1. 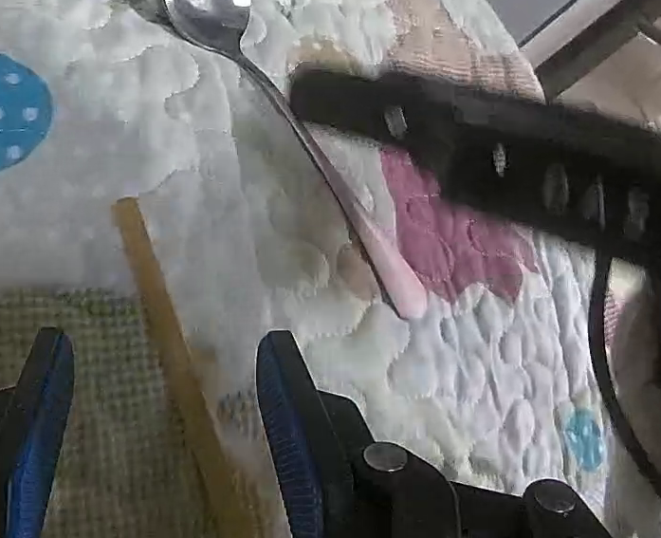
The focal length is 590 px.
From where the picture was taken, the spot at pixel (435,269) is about 0.228 m away.
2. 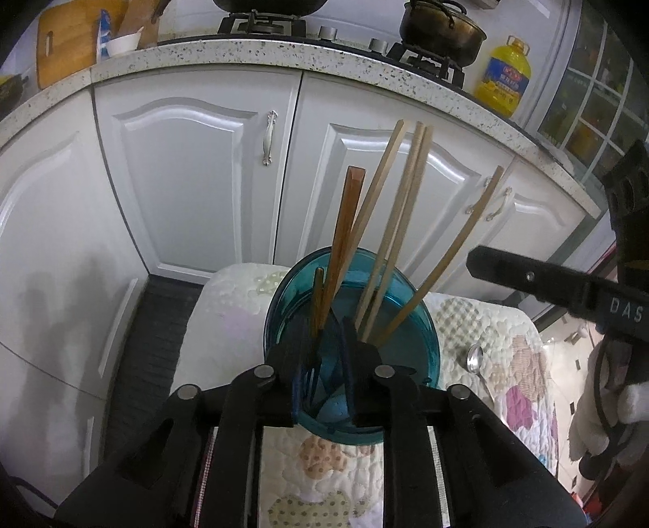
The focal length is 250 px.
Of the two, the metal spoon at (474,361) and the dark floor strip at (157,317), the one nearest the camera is the metal spoon.
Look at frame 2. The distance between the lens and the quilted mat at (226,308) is 0.273 m.
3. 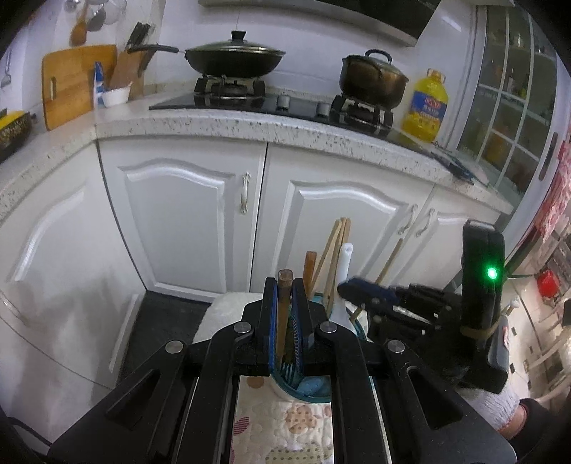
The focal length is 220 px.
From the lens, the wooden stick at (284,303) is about 0.115 m away.
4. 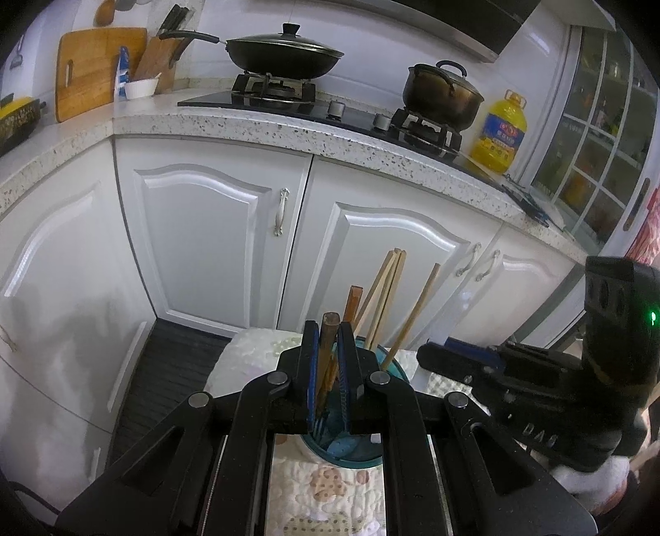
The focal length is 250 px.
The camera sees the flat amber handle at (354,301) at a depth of 0.211 m.
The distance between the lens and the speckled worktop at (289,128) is 0.355 m.
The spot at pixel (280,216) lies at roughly 0.481 m from the camera.
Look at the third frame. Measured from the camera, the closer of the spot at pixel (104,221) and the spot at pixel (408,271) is the spot at pixel (104,221).
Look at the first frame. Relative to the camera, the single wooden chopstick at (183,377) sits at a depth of 0.151 m.
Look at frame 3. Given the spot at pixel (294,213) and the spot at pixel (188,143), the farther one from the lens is the spot at pixel (294,213).
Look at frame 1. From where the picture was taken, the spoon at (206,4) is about 0.187 m away.
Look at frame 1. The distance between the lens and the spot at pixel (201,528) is 0.143 m.
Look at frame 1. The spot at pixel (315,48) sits 0.231 m from the camera.
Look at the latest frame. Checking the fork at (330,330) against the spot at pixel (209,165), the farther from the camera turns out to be the spot at pixel (209,165).
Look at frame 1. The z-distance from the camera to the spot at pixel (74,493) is 0.127 m.
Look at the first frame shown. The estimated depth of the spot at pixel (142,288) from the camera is 0.154 m.
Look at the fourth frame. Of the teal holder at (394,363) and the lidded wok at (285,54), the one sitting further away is the lidded wok.
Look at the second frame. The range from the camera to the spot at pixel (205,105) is 0.334 m.
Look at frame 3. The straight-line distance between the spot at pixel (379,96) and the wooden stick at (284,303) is 0.681 m.
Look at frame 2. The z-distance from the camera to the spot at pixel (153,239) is 0.613 m.
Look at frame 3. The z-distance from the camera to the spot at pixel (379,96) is 0.528 m.
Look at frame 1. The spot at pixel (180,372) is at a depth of 0.151 m.
